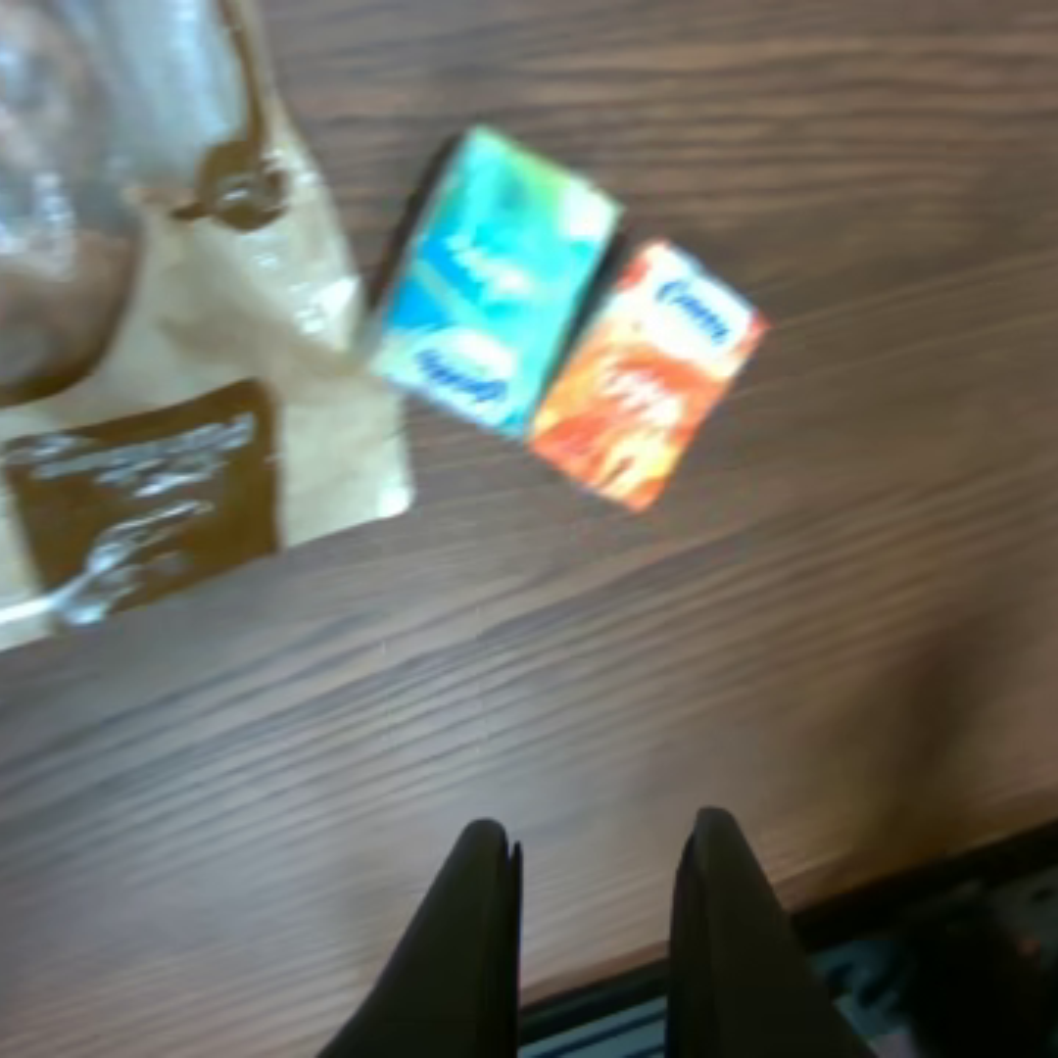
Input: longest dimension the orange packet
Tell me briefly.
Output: That's around 7.5 cm.
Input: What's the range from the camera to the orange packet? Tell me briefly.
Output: Depth: 29.1 cm.
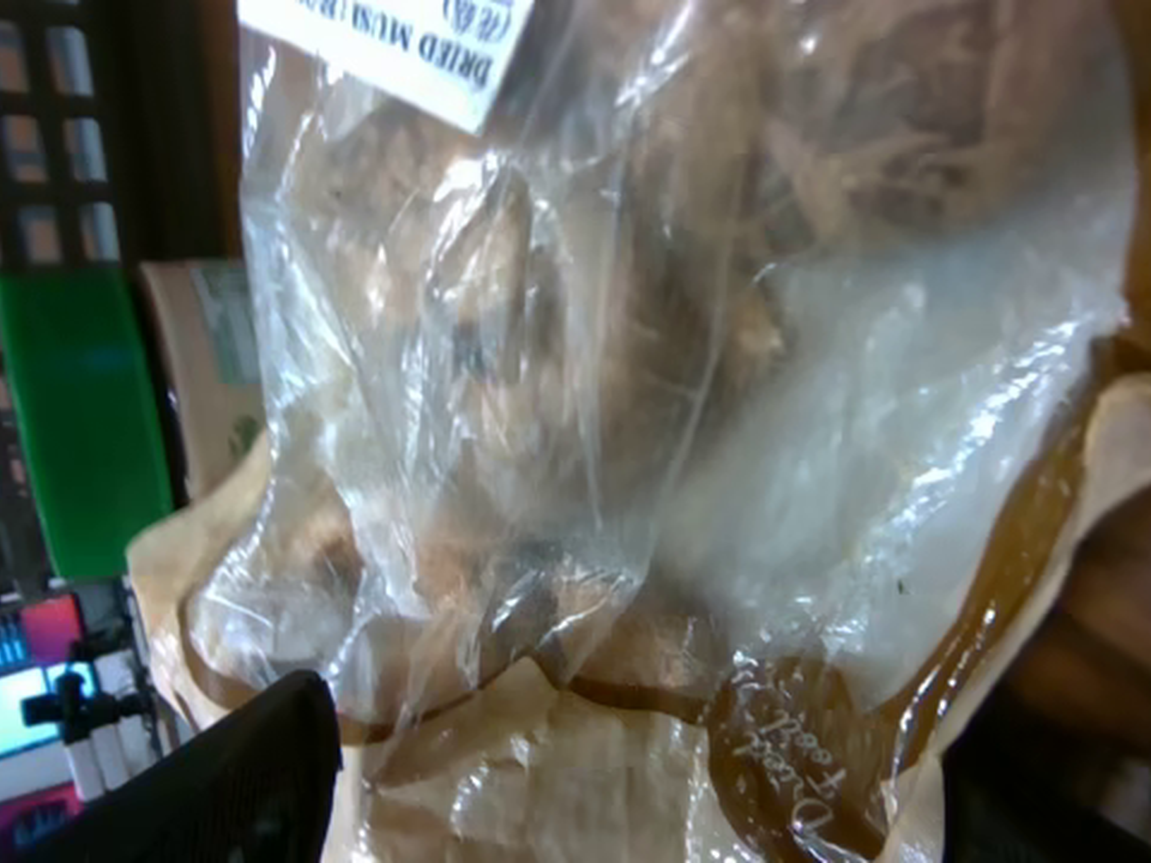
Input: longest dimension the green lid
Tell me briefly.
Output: That's around 6.6 cm.
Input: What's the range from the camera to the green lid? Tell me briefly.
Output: Depth: 15.7 cm.
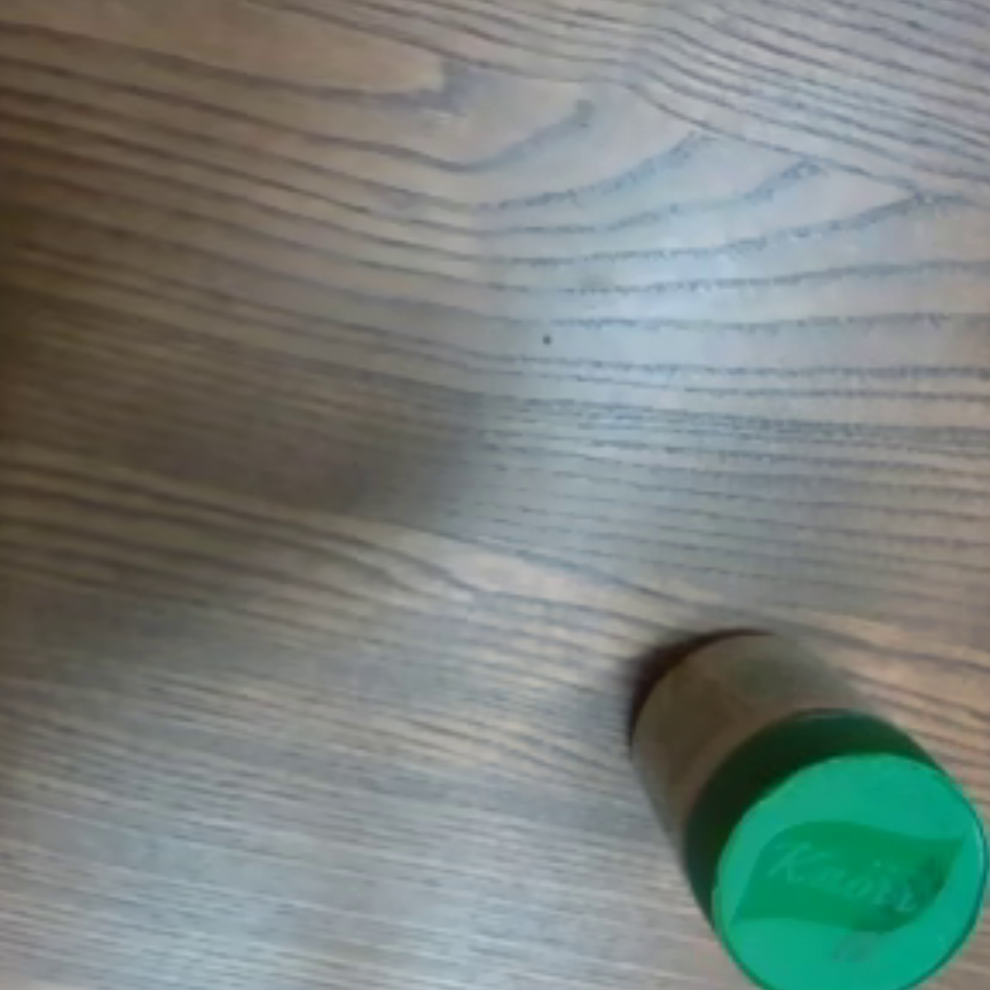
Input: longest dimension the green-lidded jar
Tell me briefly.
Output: That's around 9.8 cm.
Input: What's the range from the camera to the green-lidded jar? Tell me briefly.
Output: Depth: 24.8 cm.
